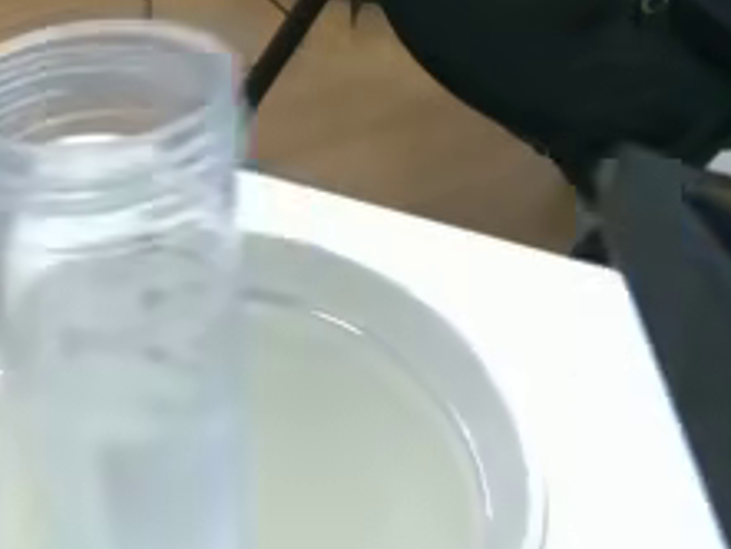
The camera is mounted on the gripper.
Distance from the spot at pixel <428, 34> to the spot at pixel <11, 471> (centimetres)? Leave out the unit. 87.2
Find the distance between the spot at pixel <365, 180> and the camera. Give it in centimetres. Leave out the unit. 147.6
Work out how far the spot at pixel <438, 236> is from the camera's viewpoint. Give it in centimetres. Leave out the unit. 30.2
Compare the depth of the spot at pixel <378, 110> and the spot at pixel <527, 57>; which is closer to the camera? spot at pixel <527, 57>
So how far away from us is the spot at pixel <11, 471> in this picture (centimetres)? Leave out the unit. 12.7
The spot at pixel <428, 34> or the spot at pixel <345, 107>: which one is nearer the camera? spot at pixel <428, 34>
